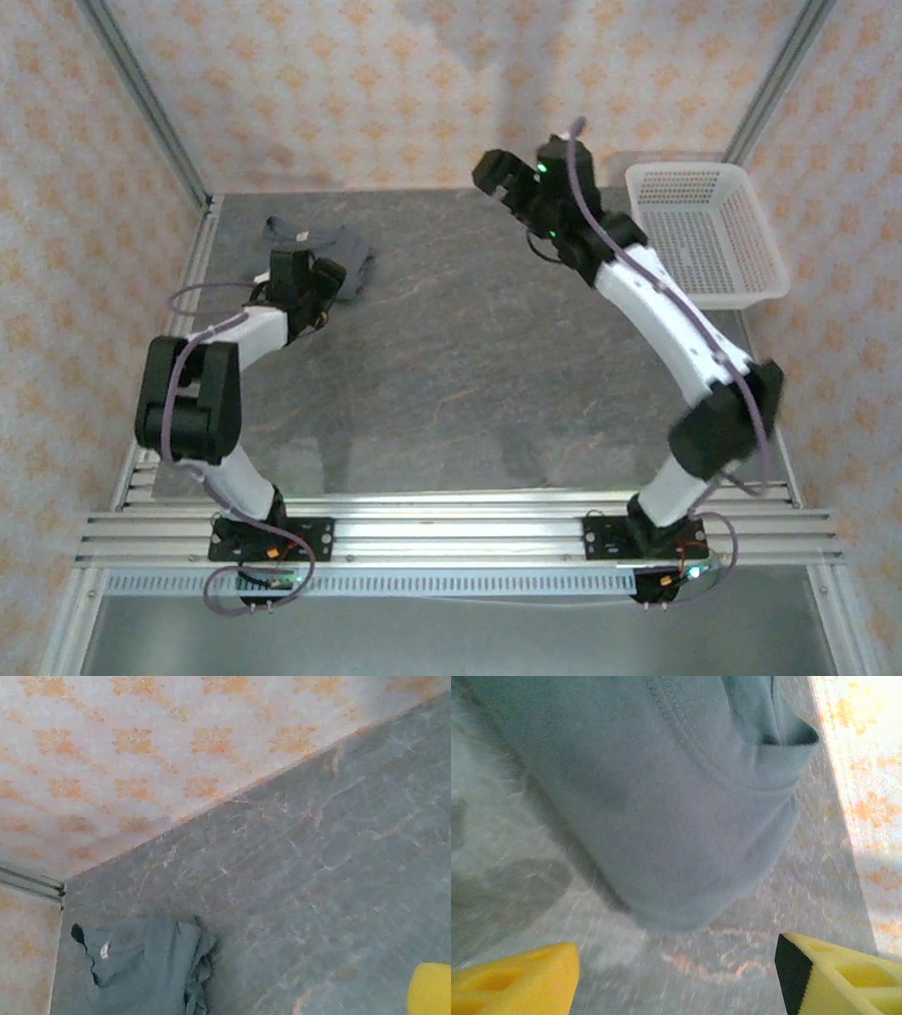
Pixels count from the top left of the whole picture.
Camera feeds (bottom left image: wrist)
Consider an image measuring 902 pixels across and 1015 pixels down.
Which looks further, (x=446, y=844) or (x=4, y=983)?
(x=4, y=983)

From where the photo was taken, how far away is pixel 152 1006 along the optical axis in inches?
19.52

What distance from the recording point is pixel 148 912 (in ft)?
2.050

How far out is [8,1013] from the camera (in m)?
0.717

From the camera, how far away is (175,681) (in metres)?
0.430

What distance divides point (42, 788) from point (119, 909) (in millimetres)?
218

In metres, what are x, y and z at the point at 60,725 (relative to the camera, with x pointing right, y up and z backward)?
(-0.188, 0.137, -0.473)

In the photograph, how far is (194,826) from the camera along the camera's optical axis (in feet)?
2.055

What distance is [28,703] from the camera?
44.2 cm

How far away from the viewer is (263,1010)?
1.497 ft

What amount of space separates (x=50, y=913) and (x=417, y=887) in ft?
2.239

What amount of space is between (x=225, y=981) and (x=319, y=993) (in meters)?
0.116

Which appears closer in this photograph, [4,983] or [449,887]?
[449,887]

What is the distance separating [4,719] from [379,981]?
0.467 meters

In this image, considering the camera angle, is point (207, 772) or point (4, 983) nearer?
point (207, 772)

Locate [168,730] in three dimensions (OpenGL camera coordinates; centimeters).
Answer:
(-6.6, 13.2, -49.1)

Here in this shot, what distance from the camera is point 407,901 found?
0.405m

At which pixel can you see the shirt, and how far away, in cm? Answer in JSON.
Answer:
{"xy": [148, 984], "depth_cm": 50.9}
